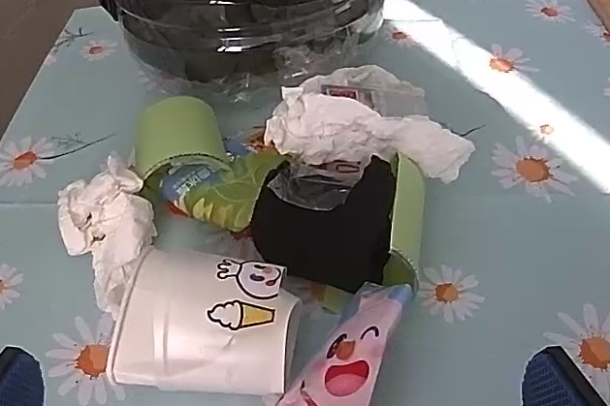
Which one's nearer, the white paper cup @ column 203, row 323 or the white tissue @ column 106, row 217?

The nearer to the camera, of the white paper cup @ column 203, row 323 and the white tissue @ column 106, row 217, is the white paper cup.

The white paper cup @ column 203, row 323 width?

From the image, the width of the white paper cup @ column 203, row 323 is estimated at 9 centimeters.

